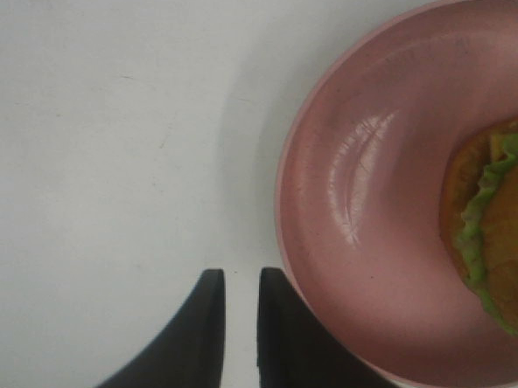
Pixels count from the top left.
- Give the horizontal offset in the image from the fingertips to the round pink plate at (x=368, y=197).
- 7.9 centimetres to the right
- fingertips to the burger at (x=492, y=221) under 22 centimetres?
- yes
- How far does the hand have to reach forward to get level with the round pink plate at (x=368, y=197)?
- approximately 13.4 centimetres
